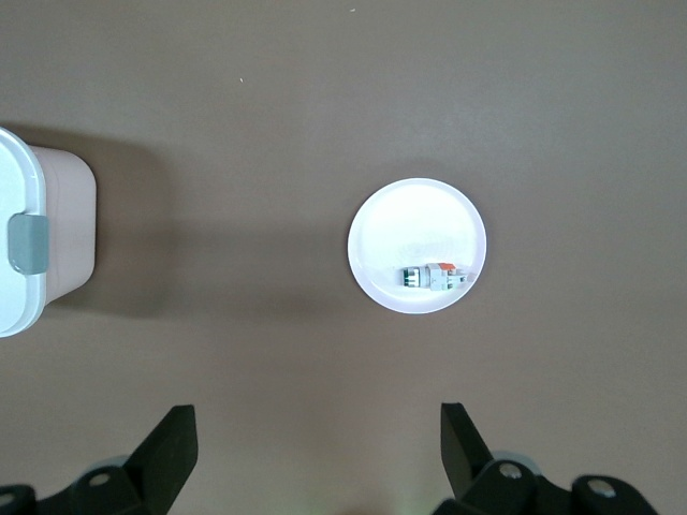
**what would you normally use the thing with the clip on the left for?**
storing things

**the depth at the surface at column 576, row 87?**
52.6 centimetres

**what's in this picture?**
a round white plate with a small white, orange and green part on it, a white container with a grey-blue clip at the left edge, and two black gripper fingers at the bottom.

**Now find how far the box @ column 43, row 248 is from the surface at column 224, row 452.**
40.4 centimetres

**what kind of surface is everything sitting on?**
it's a plain, smooth grey-brown surface.

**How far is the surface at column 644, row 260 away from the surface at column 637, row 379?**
17.7 centimetres

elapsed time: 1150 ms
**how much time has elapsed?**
1150 ms

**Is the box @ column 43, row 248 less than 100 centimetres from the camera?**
yes

